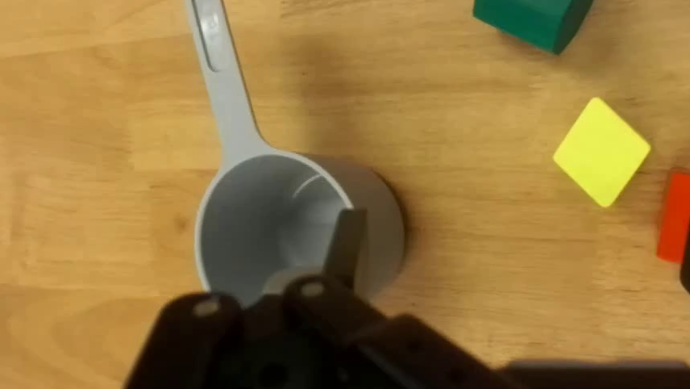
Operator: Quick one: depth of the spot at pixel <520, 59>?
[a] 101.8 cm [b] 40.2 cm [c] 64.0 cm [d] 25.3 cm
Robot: [d]
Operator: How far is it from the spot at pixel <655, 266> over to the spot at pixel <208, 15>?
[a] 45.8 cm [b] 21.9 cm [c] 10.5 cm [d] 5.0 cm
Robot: [b]
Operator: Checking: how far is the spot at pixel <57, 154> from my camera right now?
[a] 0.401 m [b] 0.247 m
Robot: [a]
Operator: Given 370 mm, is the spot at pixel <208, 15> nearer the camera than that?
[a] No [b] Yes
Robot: [b]
